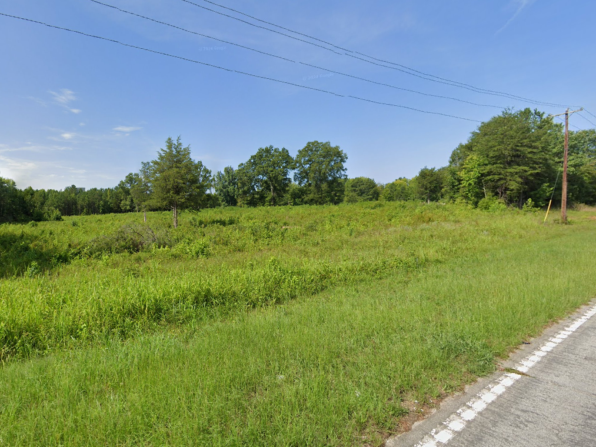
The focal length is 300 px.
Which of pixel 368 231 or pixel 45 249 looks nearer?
pixel 45 249

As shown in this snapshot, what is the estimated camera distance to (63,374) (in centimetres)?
317

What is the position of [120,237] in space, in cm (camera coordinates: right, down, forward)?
(-844, 69, 1351)

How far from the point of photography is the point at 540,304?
5739mm

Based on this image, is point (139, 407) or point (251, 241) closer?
point (139, 407)

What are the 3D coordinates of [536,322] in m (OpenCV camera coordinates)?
(3.79, 1.58, 5.10)

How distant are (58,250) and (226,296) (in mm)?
10487

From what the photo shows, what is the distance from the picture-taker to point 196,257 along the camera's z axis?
40.3 ft

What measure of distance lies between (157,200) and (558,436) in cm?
2302

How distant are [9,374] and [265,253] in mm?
9841

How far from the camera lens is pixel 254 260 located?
10630mm

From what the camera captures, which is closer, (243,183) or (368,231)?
(368,231)

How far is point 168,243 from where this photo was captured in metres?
14.2

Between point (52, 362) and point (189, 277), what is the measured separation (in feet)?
13.0

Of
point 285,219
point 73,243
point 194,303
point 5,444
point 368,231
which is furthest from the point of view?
point 285,219

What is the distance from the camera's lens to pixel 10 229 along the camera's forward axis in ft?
67.6

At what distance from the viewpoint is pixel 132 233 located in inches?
553

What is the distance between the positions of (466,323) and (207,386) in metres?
3.92

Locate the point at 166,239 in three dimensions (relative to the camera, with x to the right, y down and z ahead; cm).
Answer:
(-666, 79, 1452)

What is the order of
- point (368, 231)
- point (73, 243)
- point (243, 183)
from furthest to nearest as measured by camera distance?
point (243, 183), point (368, 231), point (73, 243)

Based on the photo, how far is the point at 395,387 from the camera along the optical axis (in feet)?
10.3

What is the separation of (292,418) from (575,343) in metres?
4.37

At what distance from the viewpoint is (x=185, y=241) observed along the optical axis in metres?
14.3
